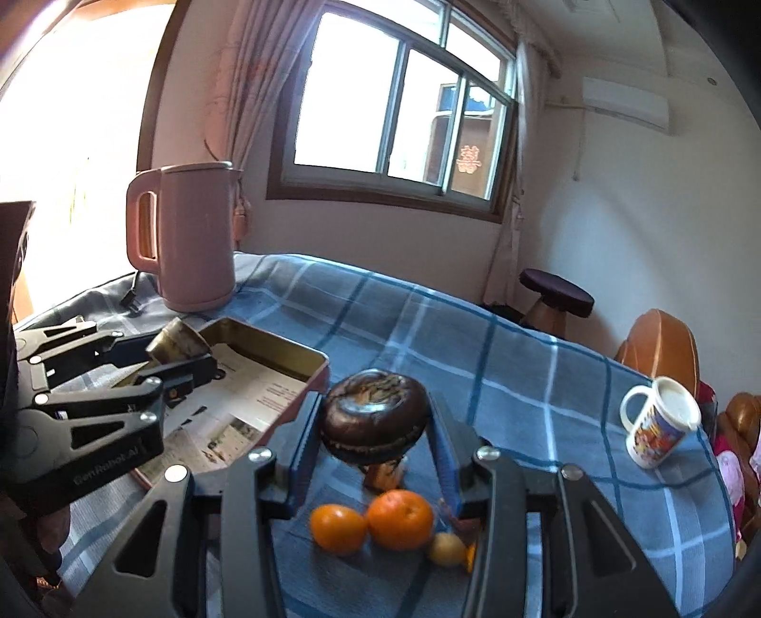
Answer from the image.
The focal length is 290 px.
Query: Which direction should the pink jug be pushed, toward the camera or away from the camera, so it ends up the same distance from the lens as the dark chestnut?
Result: toward the camera
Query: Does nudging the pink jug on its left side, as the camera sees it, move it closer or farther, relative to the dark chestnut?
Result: closer
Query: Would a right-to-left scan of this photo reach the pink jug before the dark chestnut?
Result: no
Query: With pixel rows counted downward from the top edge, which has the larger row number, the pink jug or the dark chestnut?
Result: the dark chestnut
